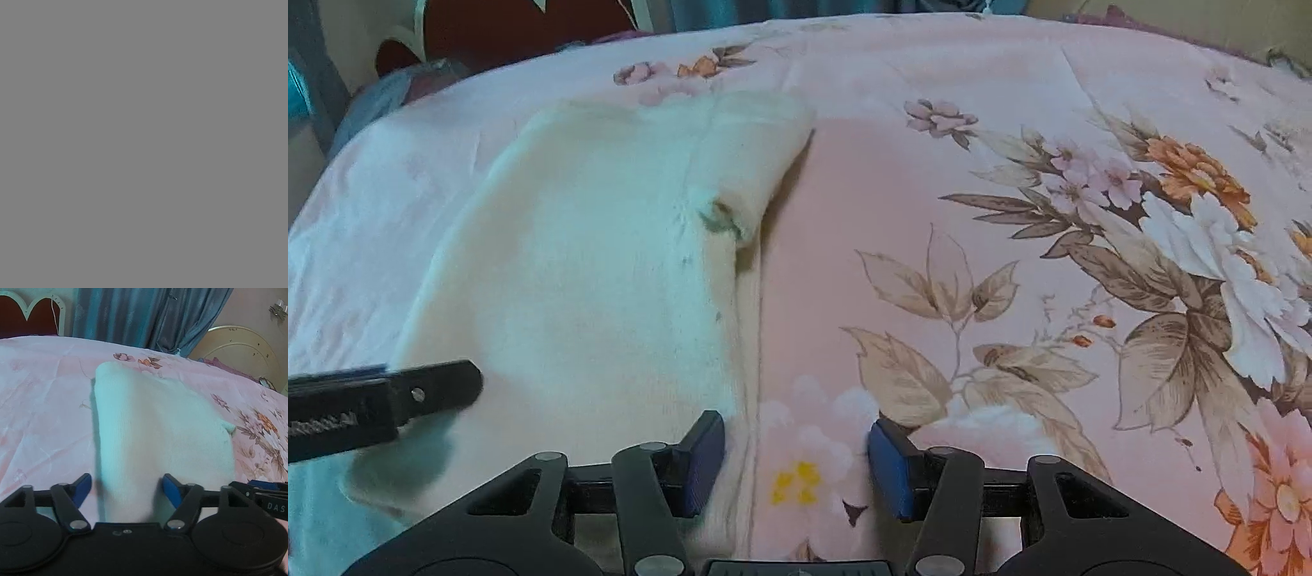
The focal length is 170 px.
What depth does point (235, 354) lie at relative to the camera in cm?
159.3

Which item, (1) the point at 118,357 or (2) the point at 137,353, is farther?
(2) the point at 137,353

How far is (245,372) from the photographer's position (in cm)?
176.9

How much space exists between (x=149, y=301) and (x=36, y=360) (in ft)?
4.273

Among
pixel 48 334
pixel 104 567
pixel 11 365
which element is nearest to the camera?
pixel 104 567

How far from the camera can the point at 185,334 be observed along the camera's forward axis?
140.5 cm

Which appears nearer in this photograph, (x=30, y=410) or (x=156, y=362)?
(x=30, y=410)

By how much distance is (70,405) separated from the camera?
243 mm

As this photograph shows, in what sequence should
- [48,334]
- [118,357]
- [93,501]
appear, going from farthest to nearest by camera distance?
[48,334] > [118,357] > [93,501]

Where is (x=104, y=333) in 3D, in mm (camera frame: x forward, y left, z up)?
(1276, 333, 897)

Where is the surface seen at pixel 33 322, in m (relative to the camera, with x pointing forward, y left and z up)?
(1.015, 0.988, 1.049)

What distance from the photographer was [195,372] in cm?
49.0

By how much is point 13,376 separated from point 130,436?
0.922 ft

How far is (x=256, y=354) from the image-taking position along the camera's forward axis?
1584 millimetres

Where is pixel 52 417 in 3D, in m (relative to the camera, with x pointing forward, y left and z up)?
(0.216, 0.135, 0.024)

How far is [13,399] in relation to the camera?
0.211m

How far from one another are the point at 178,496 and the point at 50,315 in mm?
1675

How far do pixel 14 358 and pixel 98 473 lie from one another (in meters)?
0.344

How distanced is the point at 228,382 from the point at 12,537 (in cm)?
65.6

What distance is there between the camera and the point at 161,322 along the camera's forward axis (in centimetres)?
126.6

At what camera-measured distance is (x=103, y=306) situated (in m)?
1.077

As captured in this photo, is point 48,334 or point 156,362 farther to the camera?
point 48,334

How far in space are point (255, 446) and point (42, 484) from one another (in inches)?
15.95
